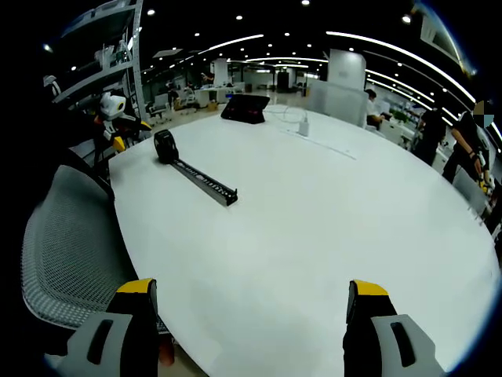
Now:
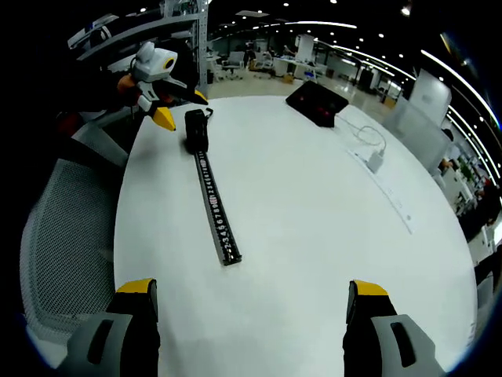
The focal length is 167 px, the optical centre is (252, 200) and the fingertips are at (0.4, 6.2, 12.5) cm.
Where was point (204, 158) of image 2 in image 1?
[179, 161]
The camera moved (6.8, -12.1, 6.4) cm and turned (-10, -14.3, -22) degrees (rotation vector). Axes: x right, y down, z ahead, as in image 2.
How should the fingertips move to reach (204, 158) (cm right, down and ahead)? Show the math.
Match in image 1: (179, 161)
Lens distortion: too large to triangulate
Depth by eye: about 32.3 cm
Right of the camera: about -9.9 cm
Down from the camera: about -8.6 cm
Offset = (right, down, depth) - fingertips = (-9.9, -8.6, 32.3) - (0.4, 6.2, 12.5) = (-10.3, -14.8, 19.8) cm
If I closed now, would that point be between the fingertips? no
